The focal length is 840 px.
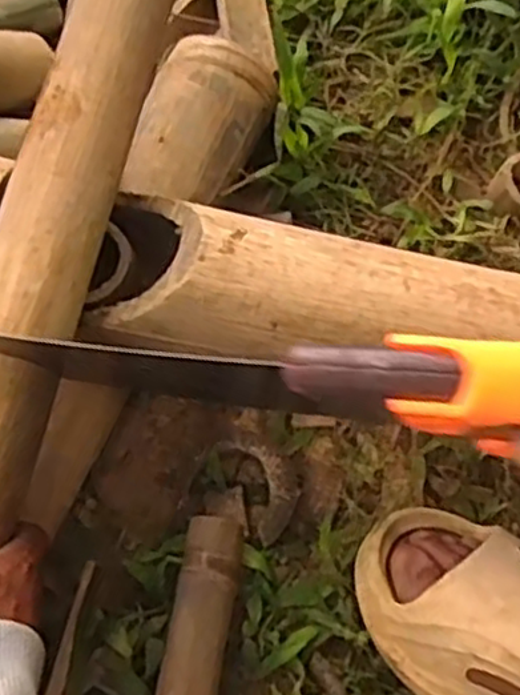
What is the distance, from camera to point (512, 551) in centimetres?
51.6

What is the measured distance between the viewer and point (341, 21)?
0.712 m

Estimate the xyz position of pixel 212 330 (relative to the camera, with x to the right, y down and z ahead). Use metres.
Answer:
(-0.026, -0.010, 0.457)

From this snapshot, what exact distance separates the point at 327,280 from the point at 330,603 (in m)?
0.211

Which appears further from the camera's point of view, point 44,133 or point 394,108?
point 394,108

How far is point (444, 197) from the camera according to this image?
2.134 feet

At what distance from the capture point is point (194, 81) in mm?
584

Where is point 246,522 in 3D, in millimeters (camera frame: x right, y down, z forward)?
(-9, 109, 557)

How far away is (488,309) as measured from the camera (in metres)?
0.466

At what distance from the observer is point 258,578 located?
0.541 m

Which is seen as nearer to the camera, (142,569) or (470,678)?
(470,678)

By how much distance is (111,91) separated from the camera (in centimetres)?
44.8

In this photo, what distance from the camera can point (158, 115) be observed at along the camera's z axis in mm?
579

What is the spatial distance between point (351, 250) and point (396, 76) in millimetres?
289

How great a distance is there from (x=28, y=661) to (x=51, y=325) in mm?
153

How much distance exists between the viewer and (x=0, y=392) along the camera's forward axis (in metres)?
0.407

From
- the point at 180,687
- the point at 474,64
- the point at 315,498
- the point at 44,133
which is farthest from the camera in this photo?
the point at 474,64

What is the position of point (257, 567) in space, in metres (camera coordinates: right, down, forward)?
(-0.002, 0.133, 0.543)

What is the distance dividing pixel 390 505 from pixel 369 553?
2.58 inches

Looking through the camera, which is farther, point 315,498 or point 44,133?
point 315,498

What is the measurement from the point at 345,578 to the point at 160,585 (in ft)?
0.367

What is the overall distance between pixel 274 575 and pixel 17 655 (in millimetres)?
219

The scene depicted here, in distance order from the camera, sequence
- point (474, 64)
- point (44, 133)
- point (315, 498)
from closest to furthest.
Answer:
point (44, 133)
point (315, 498)
point (474, 64)
